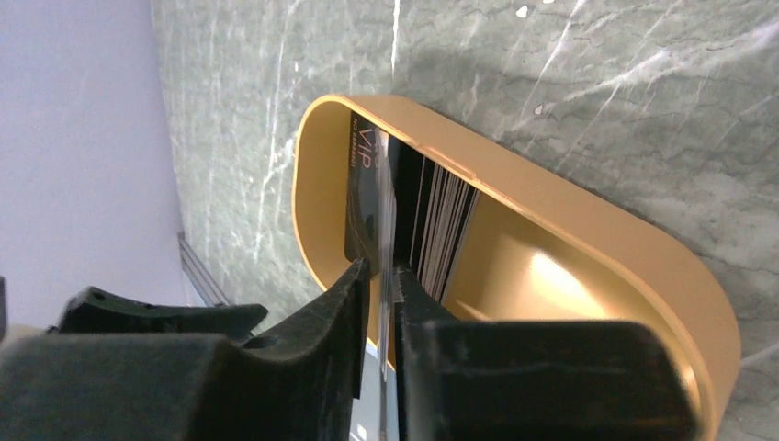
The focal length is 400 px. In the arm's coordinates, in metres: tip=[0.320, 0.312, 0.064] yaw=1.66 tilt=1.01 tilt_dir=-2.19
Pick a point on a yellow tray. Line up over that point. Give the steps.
Yellow tray: at (563, 259)
Where the gripper would land: (469, 240)
Gap right in the picture ≈ 0.043 m
Gap up in the picture ≈ 0.003 m
Picture right, in the arm's axes = (cos(yaw), sin(yaw)) = (cos(1.66), sin(1.66)) = (-0.089, 0.996)
Picture up, in the arm's axes = (-sin(yaw), cos(yaw)) = (-0.996, -0.089)
Move = gap right × picture right + gap up × picture up = 0.043 × (-0.089, 0.996) + 0.003 × (-0.996, -0.089) = (-0.007, 0.043) m
Target = tip + move = (0.320, 0.312) + (-0.007, 0.043) = (0.313, 0.355) m
Distance to move = √((-0.007)² + 0.043²) = 0.044 m
Already lined up (within 0.02 m)? 0.044 ≥ 0.02, so no
